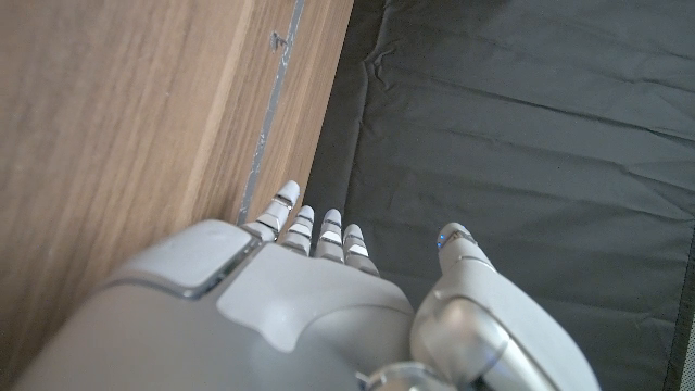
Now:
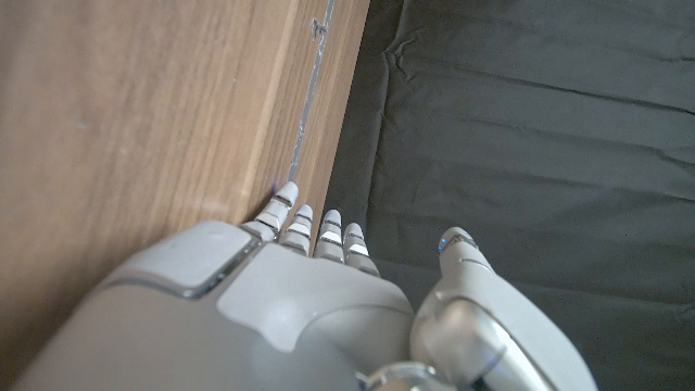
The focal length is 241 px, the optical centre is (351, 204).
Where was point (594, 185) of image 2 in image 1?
[561, 197]
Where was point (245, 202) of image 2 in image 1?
[189, 210]
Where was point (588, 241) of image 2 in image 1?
[554, 251]
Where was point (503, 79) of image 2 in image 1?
[477, 93]
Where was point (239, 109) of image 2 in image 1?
[175, 121]
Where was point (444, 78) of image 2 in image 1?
[421, 89]
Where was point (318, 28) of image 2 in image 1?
[279, 41]
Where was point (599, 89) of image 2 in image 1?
[567, 106]
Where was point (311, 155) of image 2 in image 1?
[278, 162]
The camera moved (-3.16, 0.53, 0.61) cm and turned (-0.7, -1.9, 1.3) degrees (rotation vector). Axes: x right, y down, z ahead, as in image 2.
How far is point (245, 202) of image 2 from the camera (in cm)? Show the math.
Same point in image 1: (189, 210)
Lens distortion: small
Corrected for the turn = (189, 210) rotated by (0.7, 1.9, -1.3) degrees = (201, 210)
Parallax in x = 201 − 245 = -44 px
Pixels from centre = 201 − 351 = -150 px
Depth = (focal length × move right − pixels from centre × move ahead) / parallax = (241 × (-3.16) − (-150) × 0.61) / (-44) = (-761.56 − (-91.5)) / (-44) = -670.06 / (-44) = 15.2 cm
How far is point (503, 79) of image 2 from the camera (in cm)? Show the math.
Same point in image 1: (477, 93)
Lens distortion: small, but non-square pixels can throw off triangulation
Estimated depth ≈ 49.3 cm
